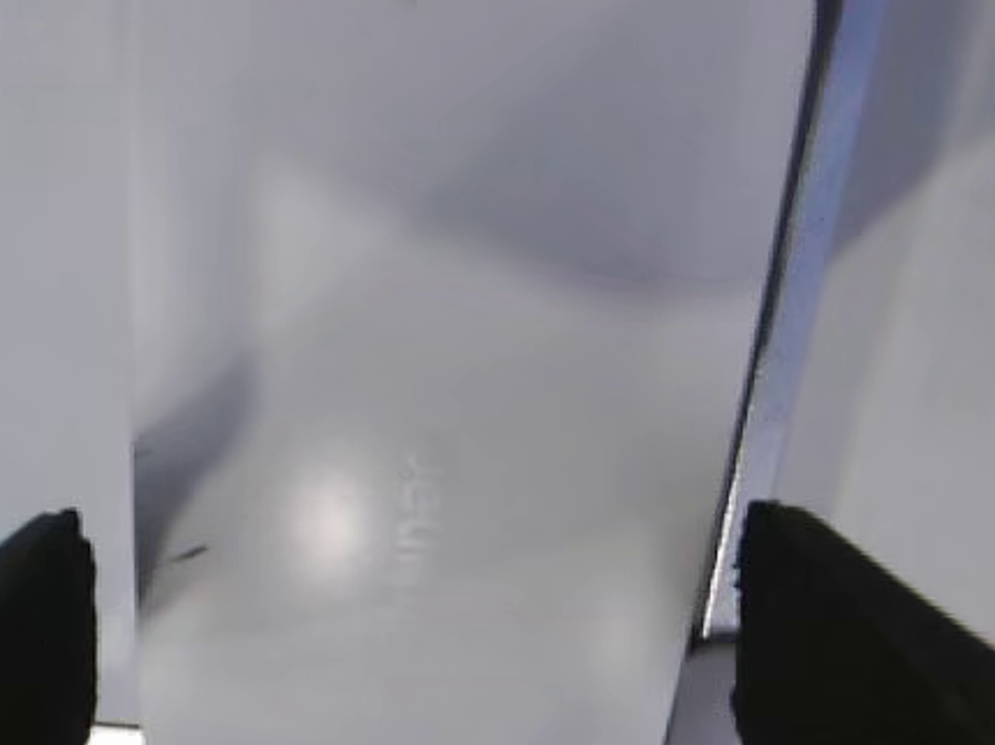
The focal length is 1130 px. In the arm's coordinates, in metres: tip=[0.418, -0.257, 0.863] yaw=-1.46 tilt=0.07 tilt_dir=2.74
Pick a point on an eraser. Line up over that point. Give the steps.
Eraser: pixel (452, 362)
Spot straight below the gripper: (411, 579)
Gap right in the image ≈ 0.004 m
Gap up in the image ≈ 0.026 m
Image right, in the arm's axes = (cos(yaw), sin(yaw)) = (cos(-1.46), sin(-1.46)) = (0.111, -0.994)
Image up, in the arm's axes = (-sin(yaw), cos(yaw)) = (0.994, 0.111)
Move = gap right × image right + gap up × image up = 0.004 × (0.111, -0.994) + 0.026 × (0.994, 0.111) = (0.026, -0.001) m
Target = tip + move = (0.418, -0.257) + (0.026, -0.001) = (0.444, -0.258) m
Distance to move = √(0.026² + (-0.001)²) = 0.026 m
Lined up before moving (within 0.02 m)? 0.026 ≥ 0.02, so no
